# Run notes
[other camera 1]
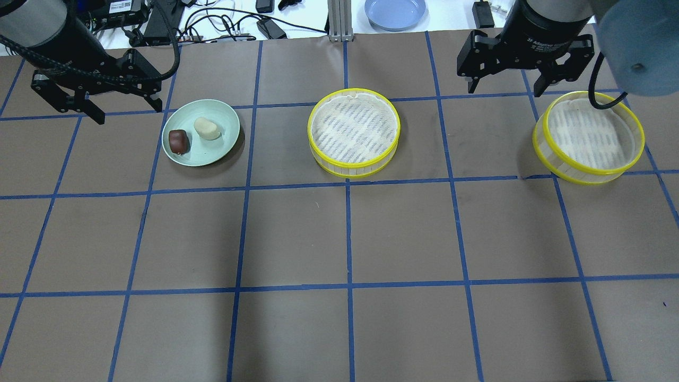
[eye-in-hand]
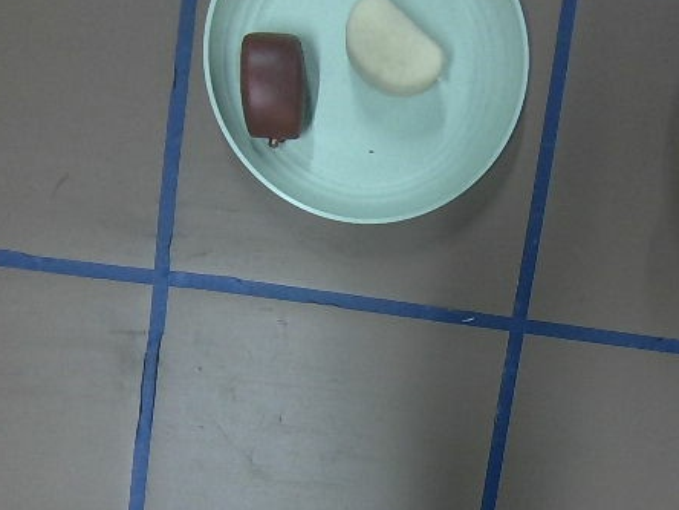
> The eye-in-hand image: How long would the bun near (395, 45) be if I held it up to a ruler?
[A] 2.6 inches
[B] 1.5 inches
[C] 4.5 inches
A
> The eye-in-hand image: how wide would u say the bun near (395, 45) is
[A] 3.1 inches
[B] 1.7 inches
B
